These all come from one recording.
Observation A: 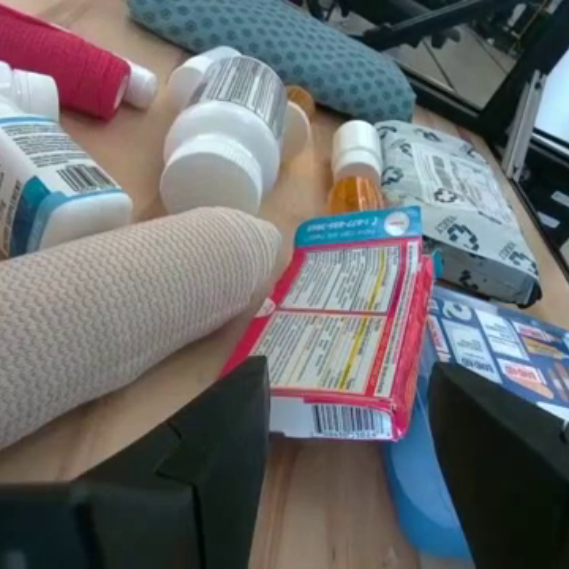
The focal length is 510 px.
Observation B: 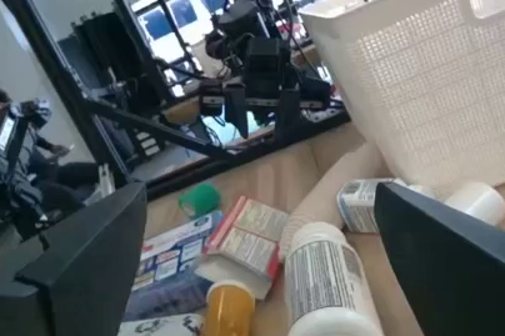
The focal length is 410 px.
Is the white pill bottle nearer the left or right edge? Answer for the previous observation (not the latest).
Left
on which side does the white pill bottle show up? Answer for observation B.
Right
